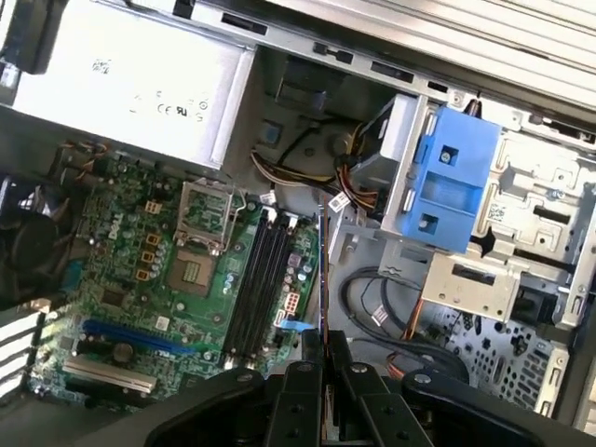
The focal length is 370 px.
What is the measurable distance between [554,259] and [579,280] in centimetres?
1.9

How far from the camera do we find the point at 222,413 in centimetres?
9.6

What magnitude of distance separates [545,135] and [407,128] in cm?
8.8

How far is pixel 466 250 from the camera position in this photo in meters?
0.23

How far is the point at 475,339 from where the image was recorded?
330 millimetres

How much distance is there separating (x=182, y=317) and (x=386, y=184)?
23.7cm

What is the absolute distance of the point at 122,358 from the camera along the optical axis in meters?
0.36

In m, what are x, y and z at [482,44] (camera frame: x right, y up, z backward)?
(0.109, 0.109, -0.216)

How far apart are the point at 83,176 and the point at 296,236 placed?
20.3 cm

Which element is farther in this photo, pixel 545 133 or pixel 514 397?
pixel 514 397

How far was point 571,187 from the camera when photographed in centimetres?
23.8

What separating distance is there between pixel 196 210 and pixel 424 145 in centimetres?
22.9

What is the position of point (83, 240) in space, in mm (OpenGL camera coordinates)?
(-213, -13, -360)

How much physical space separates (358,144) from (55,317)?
0.34 metres

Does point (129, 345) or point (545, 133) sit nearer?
point (545, 133)

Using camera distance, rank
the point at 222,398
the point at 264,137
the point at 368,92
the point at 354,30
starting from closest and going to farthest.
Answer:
the point at 222,398
the point at 354,30
the point at 368,92
the point at 264,137

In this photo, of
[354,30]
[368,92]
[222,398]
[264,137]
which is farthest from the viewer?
[264,137]

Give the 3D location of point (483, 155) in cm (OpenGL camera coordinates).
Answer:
(11.3, 4.4, -22.3)

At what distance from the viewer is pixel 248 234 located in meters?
0.37

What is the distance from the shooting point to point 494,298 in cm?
23.5

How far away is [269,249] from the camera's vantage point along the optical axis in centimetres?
36.6

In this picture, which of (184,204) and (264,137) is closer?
(184,204)

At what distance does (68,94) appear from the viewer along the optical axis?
0.22 meters
